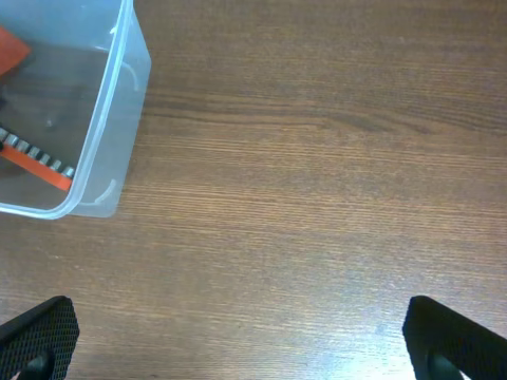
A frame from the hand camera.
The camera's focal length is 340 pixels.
how much further does the gripper need to advance to be level with the container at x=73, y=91
Answer in a sentence.

To be level with the container, the gripper must still advance 0.274 metres.

Which way must you shift to be aligned with the container: left or right? Answer in a sentence.

Horizontally, the container is offset from the gripper to the left.

